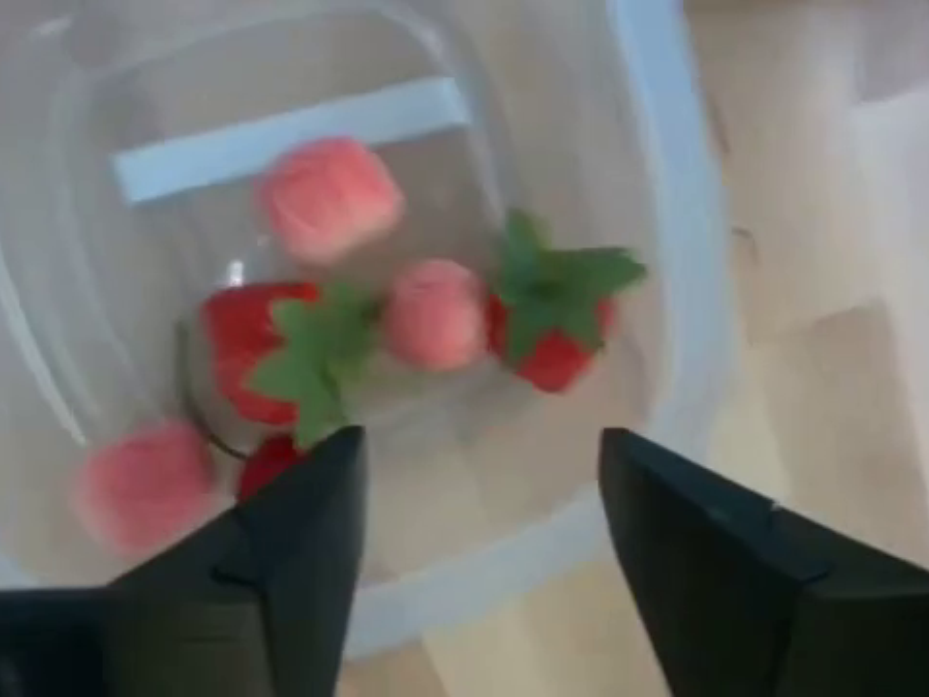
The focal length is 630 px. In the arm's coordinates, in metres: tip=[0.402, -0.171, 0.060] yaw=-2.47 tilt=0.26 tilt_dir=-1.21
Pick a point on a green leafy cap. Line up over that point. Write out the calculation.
Green leafy cap: pixel (302, 374)
Where the gripper would land: (461, 391)
Gap right in the image ≈ -0.037 m
Gap up in the image ≈ 0.011 m
Image right, in the arm's axes = (cos(yaw), sin(yaw)) = (cos(-2.47), sin(-2.47)) = (-0.783, -0.622)
Image up, in the arm's axes = (-sin(yaw), cos(yaw)) = (0.622, -0.783)
Move = gap right · image right + gap up · image up = -0.037 · (-0.783, -0.622) + 0.011 · (0.622, -0.783) = (0.036, 0.014) m
Target = tip + move = (0.402, -0.171) + (0.036, 0.014) = (0.438, -0.157) m
Distance to move = √(0.036² + 0.014²) = 0.039 m
Lined up before moving (within 0.02 m)? 0.039 ≥ 0.02, so no
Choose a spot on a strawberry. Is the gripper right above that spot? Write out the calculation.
Strawberry: pixel (556, 283)
Where the gripper would land: (461, 391)
Gap right in the image ≈ 0.018 m
Gap up in the image ≈ 0.029 m
Image right, in the arm's axes = (cos(yaw), sin(yaw)) = (cos(-2.47), sin(-2.47)) = (-0.783, -0.622)
Image up, in the arm's axes = (-sin(yaw), cos(yaw)) = (0.622, -0.783)
Move = gap right · image right + gap up · image up = 0.018 · (-0.783, -0.622) + 0.029 · (0.622, -0.783) = (0.004, -0.034) m
Target = tip + move = (0.402, -0.171) + (0.004, -0.034) = (0.406, -0.205) m
Distance to move = √(0.004² + (-0.034)²) = 0.034 m
Lined up (within 0.02 m)? 0.034 ≥ 0.02, so no
